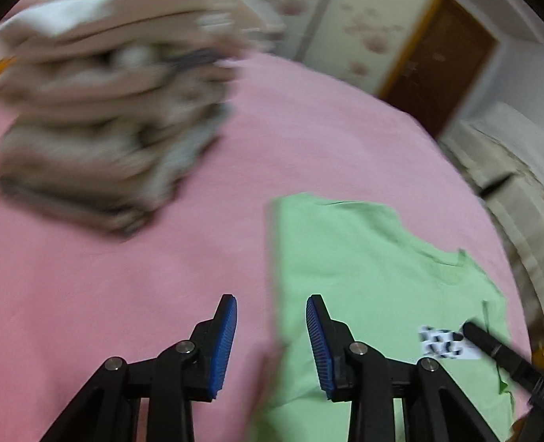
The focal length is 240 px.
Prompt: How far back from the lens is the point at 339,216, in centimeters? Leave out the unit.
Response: 24.0

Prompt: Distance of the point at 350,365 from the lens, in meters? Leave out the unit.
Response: 0.067

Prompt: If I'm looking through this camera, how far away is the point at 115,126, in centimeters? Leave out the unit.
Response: 13.1

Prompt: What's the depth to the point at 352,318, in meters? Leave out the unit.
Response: 0.165

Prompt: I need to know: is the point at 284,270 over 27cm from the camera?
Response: no

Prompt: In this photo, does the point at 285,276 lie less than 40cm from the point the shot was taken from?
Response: yes

